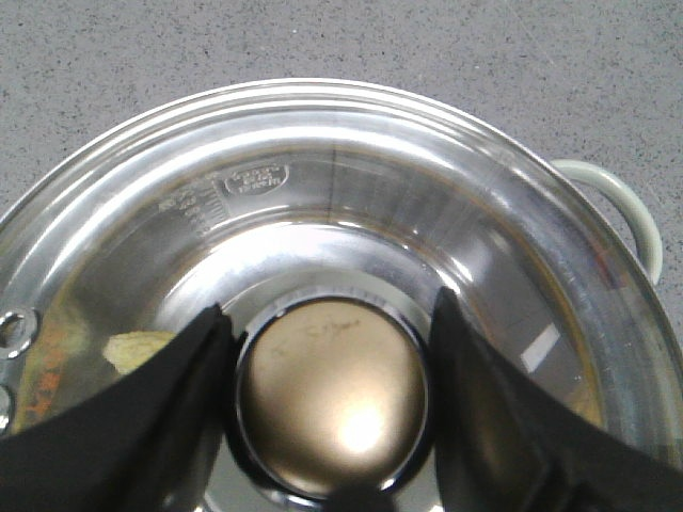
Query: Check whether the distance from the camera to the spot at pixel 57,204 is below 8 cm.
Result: no
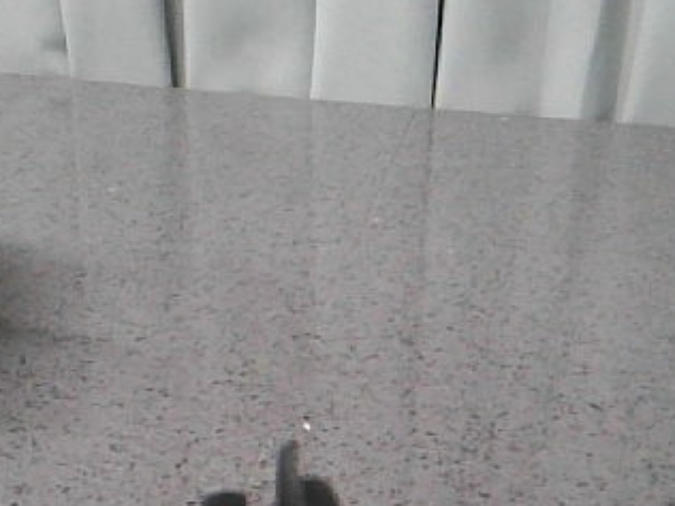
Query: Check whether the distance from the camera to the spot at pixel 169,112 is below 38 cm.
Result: no
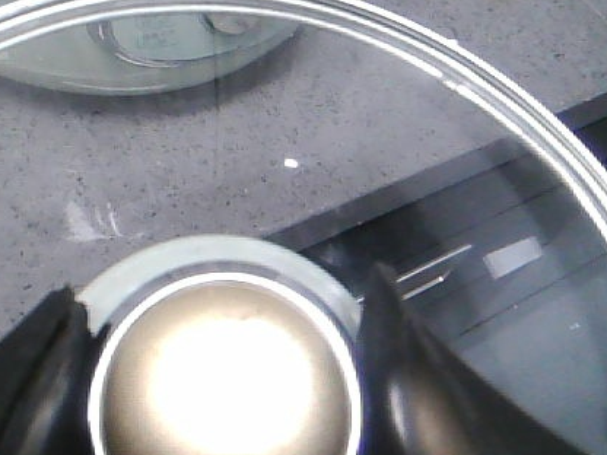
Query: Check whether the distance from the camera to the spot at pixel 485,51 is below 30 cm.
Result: no
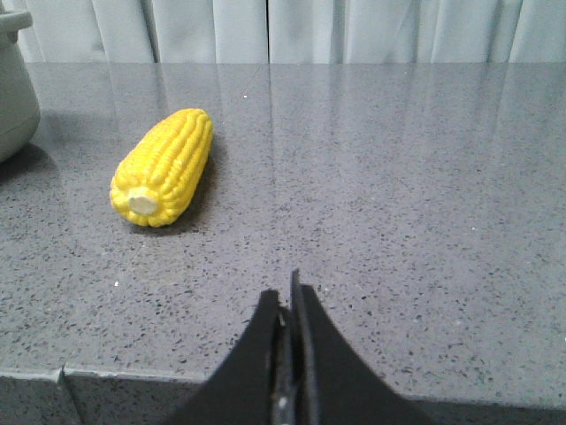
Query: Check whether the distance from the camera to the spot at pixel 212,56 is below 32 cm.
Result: no
